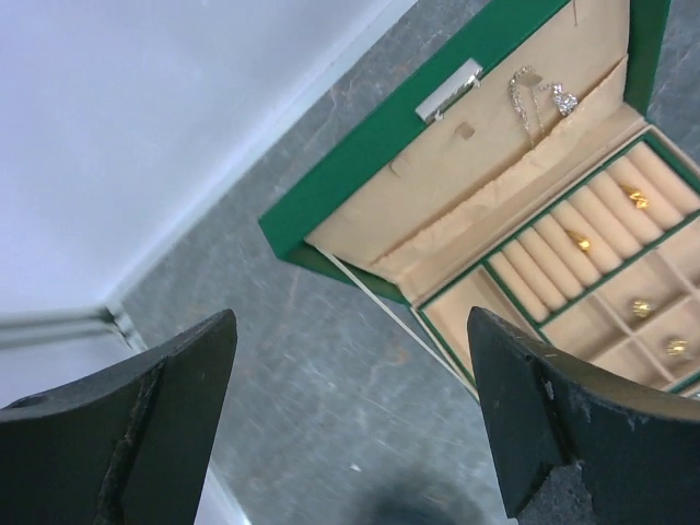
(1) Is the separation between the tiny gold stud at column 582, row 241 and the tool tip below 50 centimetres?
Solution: yes
